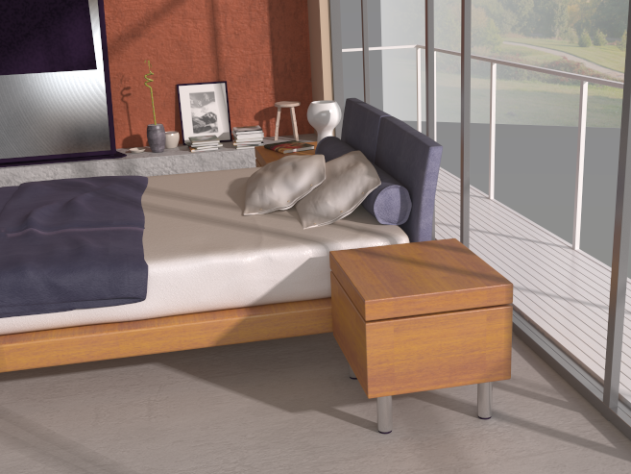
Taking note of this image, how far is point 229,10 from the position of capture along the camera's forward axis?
787cm

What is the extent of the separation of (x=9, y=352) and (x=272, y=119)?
5.05m

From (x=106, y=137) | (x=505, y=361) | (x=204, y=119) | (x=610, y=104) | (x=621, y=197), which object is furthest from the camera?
(x=610, y=104)

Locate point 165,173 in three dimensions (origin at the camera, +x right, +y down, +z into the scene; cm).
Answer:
(-132, -55, 758)

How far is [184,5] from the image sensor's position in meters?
7.79

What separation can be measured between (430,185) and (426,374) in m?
1.00

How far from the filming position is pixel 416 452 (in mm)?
3069

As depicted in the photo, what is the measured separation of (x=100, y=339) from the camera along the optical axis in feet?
11.6

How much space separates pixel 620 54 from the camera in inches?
877

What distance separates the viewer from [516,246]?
203 inches

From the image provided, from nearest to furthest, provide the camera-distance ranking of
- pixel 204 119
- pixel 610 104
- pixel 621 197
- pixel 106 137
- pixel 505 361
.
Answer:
pixel 621 197 < pixel 505 361 < pixel 106 137 < pixel 204 119 < pixel 610 104

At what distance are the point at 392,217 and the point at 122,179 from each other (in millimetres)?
1889

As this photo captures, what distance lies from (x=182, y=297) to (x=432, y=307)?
1138 mm

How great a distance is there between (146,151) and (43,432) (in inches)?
185

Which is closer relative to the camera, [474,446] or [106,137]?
[474,446]

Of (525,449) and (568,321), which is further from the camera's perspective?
(568,321)

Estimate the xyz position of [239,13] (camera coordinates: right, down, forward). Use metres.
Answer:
(-0.69, -2.03, 7.90)

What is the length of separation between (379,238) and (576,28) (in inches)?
817

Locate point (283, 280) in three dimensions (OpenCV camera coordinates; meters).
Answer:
(-0.14, 0.19, 3.69)

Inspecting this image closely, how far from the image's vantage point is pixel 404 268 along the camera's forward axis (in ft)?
10.9

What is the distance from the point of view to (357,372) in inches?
128

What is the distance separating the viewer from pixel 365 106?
493 centimetres

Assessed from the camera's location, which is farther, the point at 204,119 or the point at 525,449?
the point at 204,119
